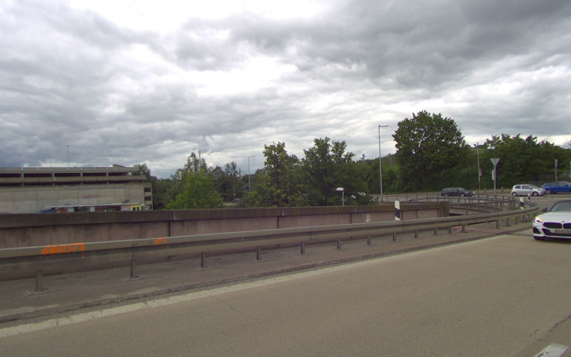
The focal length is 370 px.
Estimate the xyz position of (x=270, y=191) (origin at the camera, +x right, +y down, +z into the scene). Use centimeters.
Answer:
(-151, 126, 3698)

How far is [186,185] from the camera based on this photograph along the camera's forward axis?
34052 mm

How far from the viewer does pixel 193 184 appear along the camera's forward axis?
3438 cm

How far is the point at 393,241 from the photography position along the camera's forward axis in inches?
427

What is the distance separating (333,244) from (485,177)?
229ft

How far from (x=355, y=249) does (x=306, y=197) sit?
30.1m

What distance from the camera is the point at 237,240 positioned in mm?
6987

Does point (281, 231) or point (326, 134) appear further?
point (326, 134)

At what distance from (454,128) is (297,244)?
253 ft

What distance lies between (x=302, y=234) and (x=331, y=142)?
37.2 metres

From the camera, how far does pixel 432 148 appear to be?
77.4 metres

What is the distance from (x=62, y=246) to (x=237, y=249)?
4180 millimetres

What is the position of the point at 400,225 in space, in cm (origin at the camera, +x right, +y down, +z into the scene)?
(332, 130, 1095)

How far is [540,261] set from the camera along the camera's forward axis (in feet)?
27.3

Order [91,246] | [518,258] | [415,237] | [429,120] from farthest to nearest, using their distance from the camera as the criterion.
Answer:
[429,120], [415,237], [518,258], [91,246]

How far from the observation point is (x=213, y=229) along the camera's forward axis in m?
8.18

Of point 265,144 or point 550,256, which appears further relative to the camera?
point 265,144

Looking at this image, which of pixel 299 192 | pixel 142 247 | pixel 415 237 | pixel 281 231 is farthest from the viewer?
pixel 299 192

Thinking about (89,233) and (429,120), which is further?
(429,120)

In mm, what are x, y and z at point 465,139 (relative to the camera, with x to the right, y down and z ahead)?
(35066, -7310, 75009)

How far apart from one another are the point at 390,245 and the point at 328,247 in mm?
1911

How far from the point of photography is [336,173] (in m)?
40.8

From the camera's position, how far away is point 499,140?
226 ft
